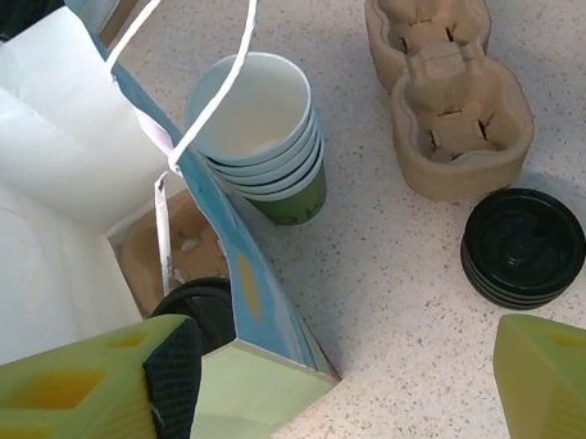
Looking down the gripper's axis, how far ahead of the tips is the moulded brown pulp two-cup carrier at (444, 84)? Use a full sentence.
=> The approach-axis offset between the TCP and the moulded brown pulp two-cup carrier at (444, 84) is 341 millimeters.
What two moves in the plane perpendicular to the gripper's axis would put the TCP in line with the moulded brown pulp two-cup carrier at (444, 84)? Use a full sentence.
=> The gripper should go 88 millimeters to the right and 64 millimeters down.
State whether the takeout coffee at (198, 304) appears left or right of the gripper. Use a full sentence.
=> The takeout coffee at (198, 304) is positioned to the gripper's left.
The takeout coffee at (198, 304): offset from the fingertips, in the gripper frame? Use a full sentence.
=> The gripper should go 92 millimeters to the left, 159 millimeters down and 179 millimeters forward.
